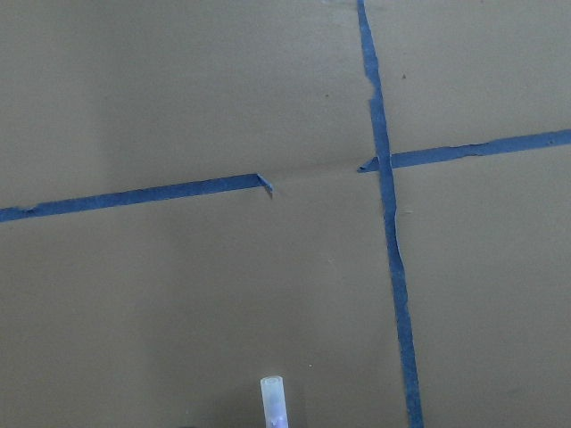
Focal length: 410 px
What distance separates the spot at pixel 201,246 from the camera (inches)? Roughly is fine.
=> 12 inches
So how far away from us is the spot at pixel 5,95 in this picture (inches)? Roughly is fine.
=> 12 inches
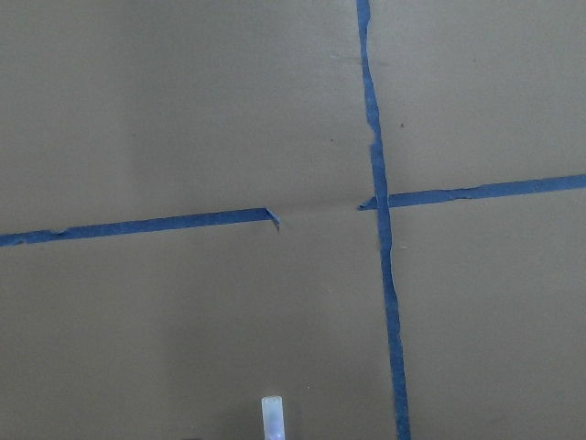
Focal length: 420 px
What distance separates the spot at pixel 25,423 from the camera (inches)? Roughly is fine.
=> 14 inches
So how far away from us is the spot at pixel 309,337 in this picture (inches)? Roughly is fine.
=> 13 inches
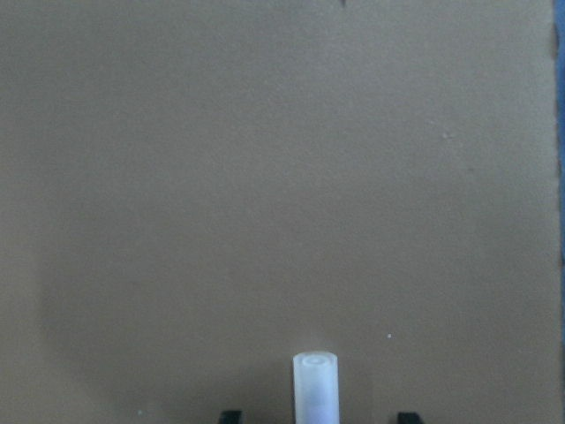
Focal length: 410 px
What distance separates the spot at pixel 395,218 from the camera (inches)? Roughly is fine.
=> 6 inches
So how far away from us is the spot at pixel 390,232 in this picture (inches)? Roughly is fine.
=> 6 inches
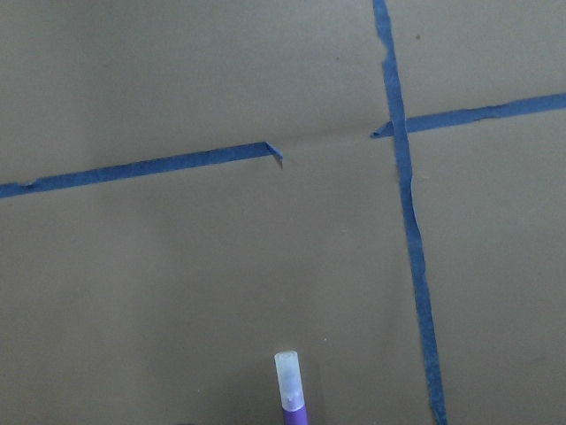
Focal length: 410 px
What distance separates the spot at pixel 545,321 from the camera (inches)? Roughly is fine.
=> 11 inches
So how far away from us is the spot at pixel 455,223 in this picture (inches)? Roughly is fine.
=> 11 inches
